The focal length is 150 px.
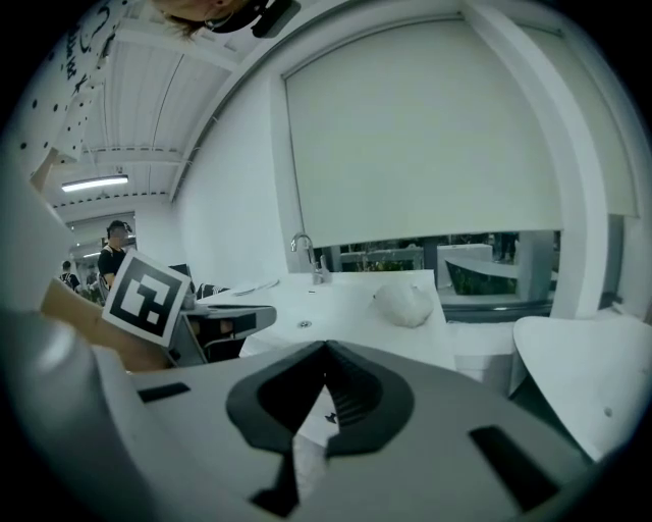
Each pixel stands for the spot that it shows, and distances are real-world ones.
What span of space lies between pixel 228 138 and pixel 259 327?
1.717m

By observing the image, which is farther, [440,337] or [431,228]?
[431,228]

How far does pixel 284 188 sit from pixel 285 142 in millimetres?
368

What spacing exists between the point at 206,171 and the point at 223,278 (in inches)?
49.88

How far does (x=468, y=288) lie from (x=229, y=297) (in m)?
1.765

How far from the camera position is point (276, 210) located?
872 mm

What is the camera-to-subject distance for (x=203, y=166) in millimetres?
1387

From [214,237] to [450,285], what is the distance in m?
2.386

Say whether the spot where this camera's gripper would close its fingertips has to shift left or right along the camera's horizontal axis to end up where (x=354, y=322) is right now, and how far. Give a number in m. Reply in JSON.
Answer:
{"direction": "right", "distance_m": 0.074}

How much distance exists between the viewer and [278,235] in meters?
0.901

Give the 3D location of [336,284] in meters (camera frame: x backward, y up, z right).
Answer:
(-0.694, -0.092, 0.037)

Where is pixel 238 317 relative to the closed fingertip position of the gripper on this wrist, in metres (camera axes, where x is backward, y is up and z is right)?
(-0.047, -0.006, -0.094)

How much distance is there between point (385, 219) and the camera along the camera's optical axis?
0.739 meters

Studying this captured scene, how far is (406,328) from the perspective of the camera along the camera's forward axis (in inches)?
12.22

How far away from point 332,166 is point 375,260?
0.840m

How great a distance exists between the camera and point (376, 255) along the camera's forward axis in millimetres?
1309

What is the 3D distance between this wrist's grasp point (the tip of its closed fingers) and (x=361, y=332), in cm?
26.2

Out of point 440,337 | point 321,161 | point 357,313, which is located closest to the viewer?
point 440,337

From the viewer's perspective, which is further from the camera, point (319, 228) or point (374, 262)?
point (374, 262)

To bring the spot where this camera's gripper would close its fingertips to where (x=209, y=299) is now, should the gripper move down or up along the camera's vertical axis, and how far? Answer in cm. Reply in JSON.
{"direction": "down", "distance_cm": 12.6}

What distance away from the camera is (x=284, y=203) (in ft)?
2.953

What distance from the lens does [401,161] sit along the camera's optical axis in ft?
2.059

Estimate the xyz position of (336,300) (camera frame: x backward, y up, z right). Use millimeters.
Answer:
(-556, -130, 30)

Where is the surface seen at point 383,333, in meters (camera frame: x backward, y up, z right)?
(-0.310, -0.151, 0.120)

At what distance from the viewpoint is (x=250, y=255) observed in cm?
109.6

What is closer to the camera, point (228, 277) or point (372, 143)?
point (372, 143)

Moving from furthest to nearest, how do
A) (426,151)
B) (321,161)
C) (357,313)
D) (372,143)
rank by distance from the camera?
(321,161) → (372,143) → (426,151) → (357,313)
